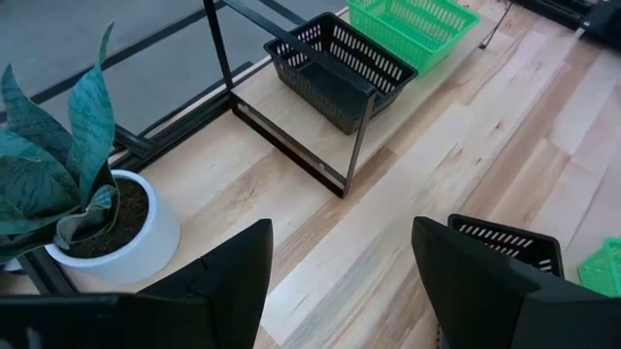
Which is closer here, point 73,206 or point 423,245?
point 423,245

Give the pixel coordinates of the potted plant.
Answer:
(87, 213)

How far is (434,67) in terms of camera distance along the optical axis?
45.3cm

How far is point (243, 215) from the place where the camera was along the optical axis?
0.376m

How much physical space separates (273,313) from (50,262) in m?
0.235

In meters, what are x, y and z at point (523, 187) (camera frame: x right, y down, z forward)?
(0.279, 0.013, 0.415)

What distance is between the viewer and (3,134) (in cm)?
22.3

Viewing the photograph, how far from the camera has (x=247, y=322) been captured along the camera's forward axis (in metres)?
0.080

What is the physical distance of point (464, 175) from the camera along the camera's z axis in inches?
16.49

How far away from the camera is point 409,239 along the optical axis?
371mm

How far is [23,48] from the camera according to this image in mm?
1693

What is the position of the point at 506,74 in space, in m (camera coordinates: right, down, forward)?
(0.326, -0.175, 0.525)

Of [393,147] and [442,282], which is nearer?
[442,282]

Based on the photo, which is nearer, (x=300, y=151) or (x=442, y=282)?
(x=442, y=282)

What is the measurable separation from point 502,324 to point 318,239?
0.309 meters

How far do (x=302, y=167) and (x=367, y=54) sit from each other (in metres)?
0.172

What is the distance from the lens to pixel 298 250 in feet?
1.175

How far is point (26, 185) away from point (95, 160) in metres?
0.041
